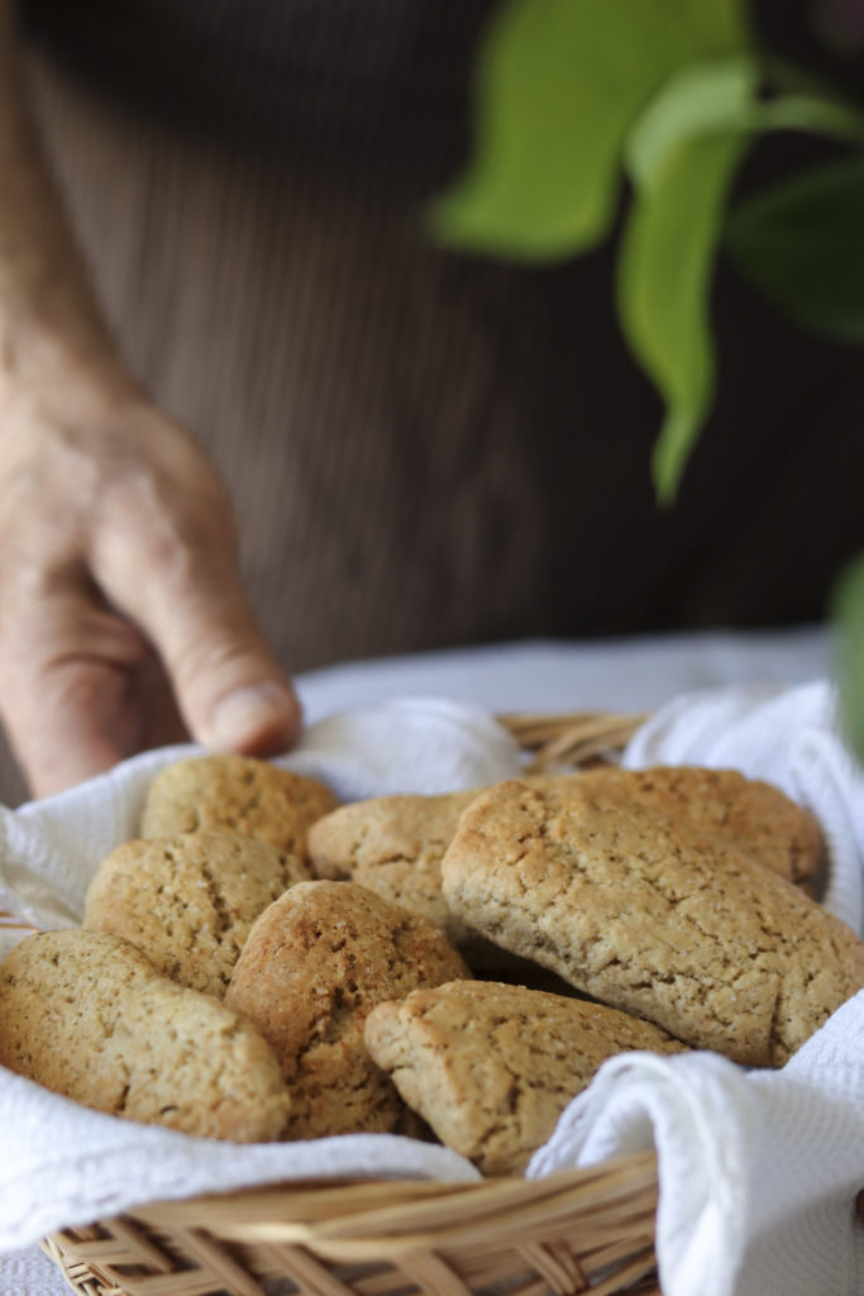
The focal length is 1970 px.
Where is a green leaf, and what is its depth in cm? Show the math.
Pixel: (681, 247)
Edges: (660, 499), (696, 71)
Size in pixels = sqrt((696 - 660)^2 + (499 - 71)^2) = 430 px
Physical size: about 9.3 cm
Distance from the camera = focal length * physical size / size in pixels = 1970 * 9.3 / 430 = 42.6 cm
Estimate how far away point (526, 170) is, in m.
0.407
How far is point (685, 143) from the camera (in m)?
0.432
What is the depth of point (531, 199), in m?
0.408
